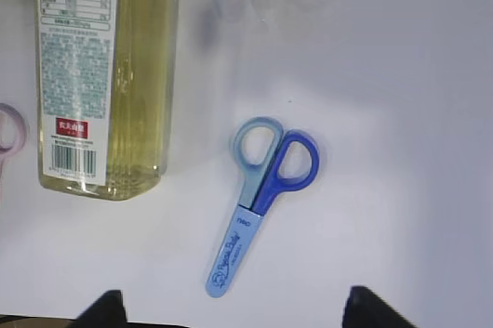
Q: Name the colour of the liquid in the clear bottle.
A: Pale yellow
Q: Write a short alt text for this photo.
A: A pair of scissors with a covered blade lies on a white surface near a bottle of yellowish liquid.
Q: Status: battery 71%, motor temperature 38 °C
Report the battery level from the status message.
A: 71%
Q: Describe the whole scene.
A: A pair of blue scissors with its blades in a light blue cover lies on a white surface. To its upper left is a clear bottle of pale yellow liquid with a printed label and barcode, and part of a pink loop shows at the left edge. Two dark gripper tips are visible at the bottom.
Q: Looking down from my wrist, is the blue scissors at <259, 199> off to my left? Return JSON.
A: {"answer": false}
